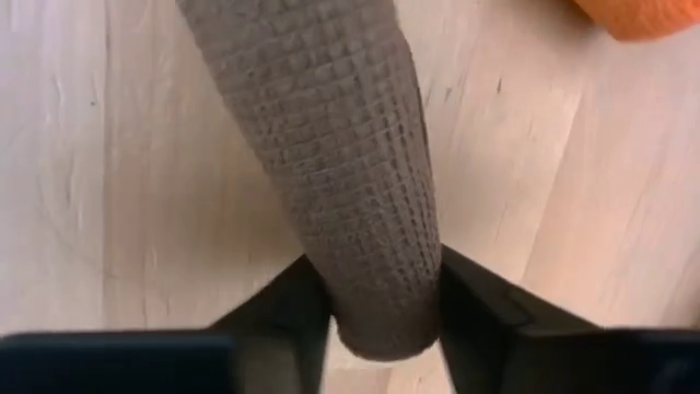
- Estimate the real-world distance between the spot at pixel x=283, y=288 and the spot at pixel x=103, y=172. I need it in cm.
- About 5.4 cm
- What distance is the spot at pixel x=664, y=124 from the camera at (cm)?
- About 13.2 cm
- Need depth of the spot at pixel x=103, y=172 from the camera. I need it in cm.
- About 8.5 cm
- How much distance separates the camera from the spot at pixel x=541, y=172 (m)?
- About 0.123 m
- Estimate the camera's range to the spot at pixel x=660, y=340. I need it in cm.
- About 3.5 cm
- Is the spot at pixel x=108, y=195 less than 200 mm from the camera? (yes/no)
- Yes
